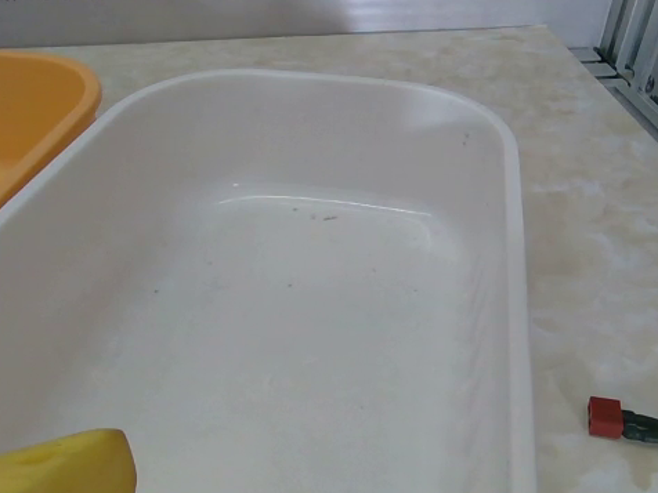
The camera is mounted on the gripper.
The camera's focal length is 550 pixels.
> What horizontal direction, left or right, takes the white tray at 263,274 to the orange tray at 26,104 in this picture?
Left.
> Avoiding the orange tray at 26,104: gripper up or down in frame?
Down.
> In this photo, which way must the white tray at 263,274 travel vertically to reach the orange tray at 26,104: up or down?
Up.
